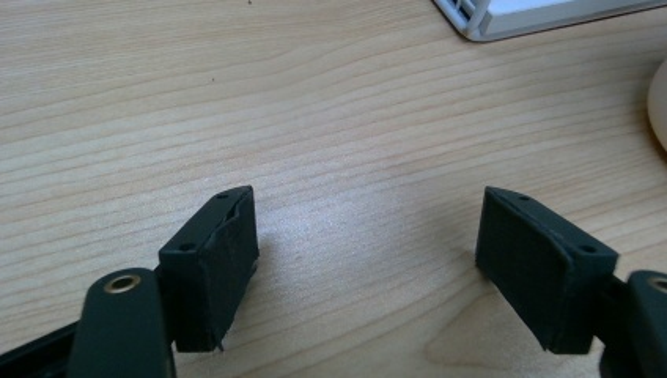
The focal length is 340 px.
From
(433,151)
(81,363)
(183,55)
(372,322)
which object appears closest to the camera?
(81,363)

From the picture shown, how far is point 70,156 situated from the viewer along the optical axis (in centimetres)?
12.2

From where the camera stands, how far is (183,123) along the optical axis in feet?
0.427

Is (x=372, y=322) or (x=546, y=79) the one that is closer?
(x=372, y=322)

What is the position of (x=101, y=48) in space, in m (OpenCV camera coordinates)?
(-0.103, -0.063, 0.151)

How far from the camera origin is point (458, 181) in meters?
0.118

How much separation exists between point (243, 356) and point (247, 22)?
0.471 feet

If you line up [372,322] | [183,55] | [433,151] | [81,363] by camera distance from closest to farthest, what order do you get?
[81,363]
[372,322]
[433,151]
[183,55]

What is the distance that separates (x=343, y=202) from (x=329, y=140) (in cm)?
2.6

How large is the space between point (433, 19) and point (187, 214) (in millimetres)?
142

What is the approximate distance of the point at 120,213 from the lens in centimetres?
11.1

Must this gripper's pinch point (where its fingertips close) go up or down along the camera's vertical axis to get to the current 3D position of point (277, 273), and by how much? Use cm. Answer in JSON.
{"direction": "down", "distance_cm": 1.9}

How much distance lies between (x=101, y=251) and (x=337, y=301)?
74mm

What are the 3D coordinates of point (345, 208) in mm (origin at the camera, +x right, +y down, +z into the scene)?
(4, 7, 113)

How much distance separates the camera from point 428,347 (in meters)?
0.092

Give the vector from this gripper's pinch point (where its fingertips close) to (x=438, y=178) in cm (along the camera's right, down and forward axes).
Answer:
(2.6, -1.0, 0.6)

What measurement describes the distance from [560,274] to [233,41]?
15.1 centimetres

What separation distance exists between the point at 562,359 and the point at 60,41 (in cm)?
22.5

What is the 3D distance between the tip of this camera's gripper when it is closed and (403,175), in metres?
0.019

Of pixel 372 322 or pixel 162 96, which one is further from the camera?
pixel 162 96

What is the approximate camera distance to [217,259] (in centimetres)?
6.8

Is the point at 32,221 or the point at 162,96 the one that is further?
the point at 162,96

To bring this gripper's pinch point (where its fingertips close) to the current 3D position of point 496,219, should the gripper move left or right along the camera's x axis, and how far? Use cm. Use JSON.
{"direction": "right", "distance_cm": 2.9}

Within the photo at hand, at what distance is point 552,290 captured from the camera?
6.5 centimetres

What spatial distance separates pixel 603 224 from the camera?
111 millimetres

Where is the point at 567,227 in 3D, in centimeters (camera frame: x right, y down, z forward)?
(4.8, 0.8, 6.9)

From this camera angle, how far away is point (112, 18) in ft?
0.532
